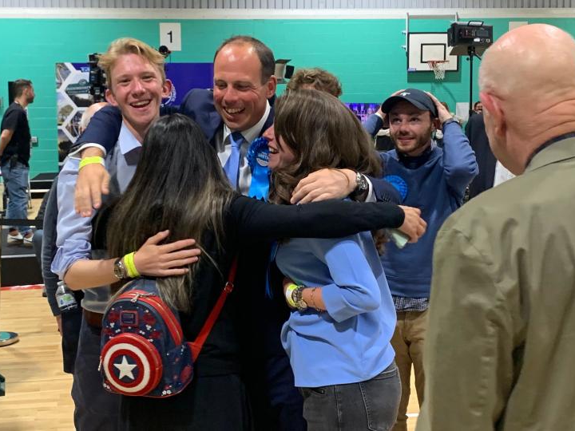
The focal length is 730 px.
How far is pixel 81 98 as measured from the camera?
43.2 ft

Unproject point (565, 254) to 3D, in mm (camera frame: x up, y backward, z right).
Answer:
(-54, -1040, 390)

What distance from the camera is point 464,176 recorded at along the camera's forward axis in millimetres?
3073

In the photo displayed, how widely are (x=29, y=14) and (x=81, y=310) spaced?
11.9 meters

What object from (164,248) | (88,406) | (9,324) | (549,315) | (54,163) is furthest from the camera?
(54,163)

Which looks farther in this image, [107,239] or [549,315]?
[107,239]

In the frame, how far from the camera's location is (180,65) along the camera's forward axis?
7.40 m

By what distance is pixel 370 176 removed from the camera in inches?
78.5

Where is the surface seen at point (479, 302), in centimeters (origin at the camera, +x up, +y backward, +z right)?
(-13, -106, 27)

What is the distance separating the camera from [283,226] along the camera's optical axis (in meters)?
1.78

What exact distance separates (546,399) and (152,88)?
1602 mm

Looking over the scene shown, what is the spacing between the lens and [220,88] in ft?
7.70

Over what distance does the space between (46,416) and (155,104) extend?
2.71 meters

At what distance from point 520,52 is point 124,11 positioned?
43.2 feet

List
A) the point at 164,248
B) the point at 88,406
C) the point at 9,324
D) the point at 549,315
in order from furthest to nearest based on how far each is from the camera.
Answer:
the point at 9,324 → the point at 88,406 → the point at 164,248 → the point at 549,315

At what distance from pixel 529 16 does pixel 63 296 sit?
13.7 meters

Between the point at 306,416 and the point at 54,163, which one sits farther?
the point at 54,163

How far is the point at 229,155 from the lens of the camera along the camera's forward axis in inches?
93.4

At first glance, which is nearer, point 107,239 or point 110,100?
point 107,239

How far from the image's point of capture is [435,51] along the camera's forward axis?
45.8 ft

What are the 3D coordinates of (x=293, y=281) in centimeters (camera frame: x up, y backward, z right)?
(-17, -190, 2)

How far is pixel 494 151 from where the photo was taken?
126cm

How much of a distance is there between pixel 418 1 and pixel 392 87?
1.75 meters
